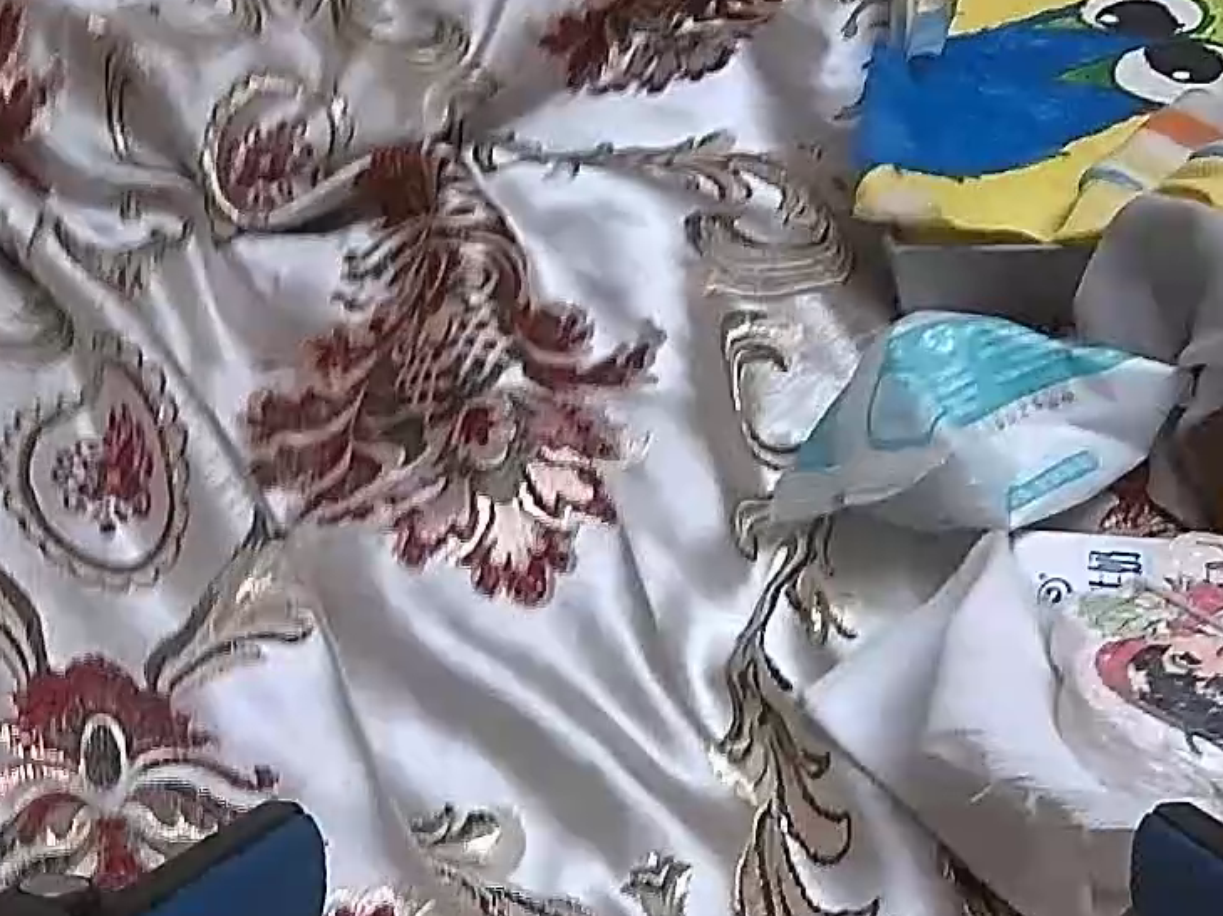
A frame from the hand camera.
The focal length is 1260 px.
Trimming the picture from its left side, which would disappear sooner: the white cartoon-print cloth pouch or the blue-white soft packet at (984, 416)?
the blue-white soft packet
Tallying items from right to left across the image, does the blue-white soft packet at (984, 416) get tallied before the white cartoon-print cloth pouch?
no
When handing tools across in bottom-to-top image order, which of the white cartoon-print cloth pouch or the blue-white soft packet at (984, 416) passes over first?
the white cartoon-print cloth pouch
